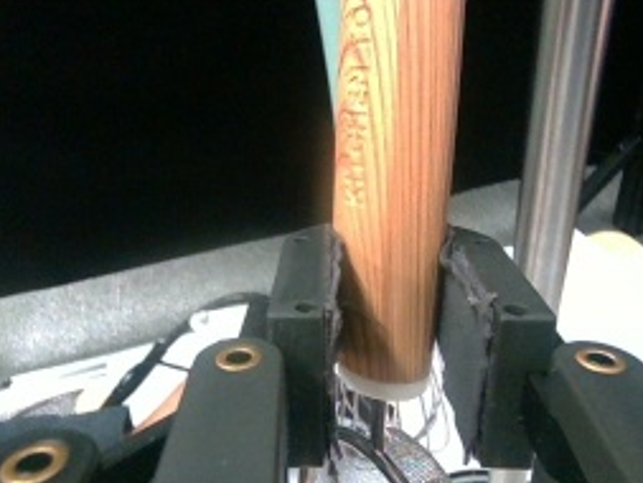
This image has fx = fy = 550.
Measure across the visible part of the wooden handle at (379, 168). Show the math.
Real size ≈ 2.0 cm
Opposite edges: (336, 165), (447, 173)
Apparent size = √((447 − 336)² + (173 − 165)²) = 111 px
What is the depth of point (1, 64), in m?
1.033
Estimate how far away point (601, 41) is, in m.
0.138
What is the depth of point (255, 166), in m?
1.297
